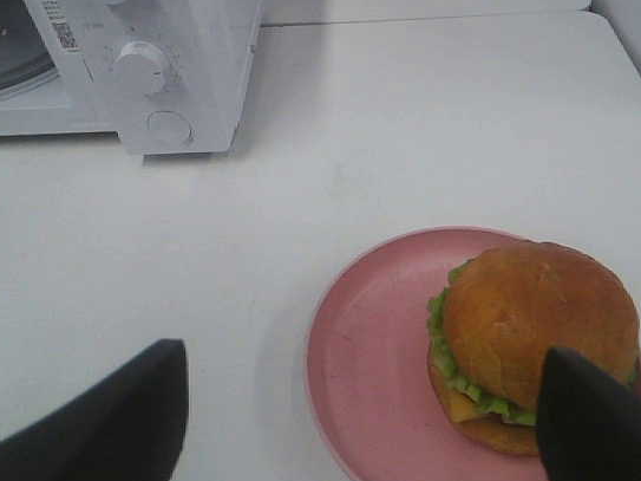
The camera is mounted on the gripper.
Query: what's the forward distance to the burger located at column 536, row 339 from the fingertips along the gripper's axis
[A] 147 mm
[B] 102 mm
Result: A
